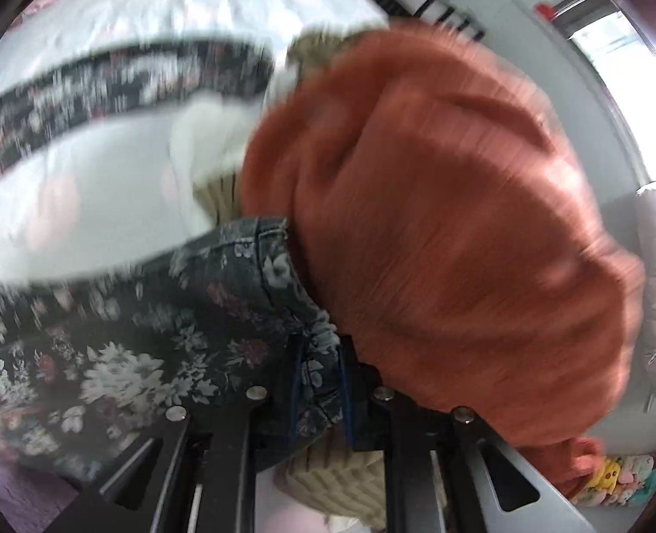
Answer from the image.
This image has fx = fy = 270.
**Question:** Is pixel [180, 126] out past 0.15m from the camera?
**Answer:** Yes.

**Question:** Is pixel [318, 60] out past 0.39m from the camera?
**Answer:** No.

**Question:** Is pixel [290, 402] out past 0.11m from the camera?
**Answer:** No.

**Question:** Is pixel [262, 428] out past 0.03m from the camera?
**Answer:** Yes.

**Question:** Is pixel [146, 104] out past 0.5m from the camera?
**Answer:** No.

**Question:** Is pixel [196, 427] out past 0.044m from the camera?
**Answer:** Yes.

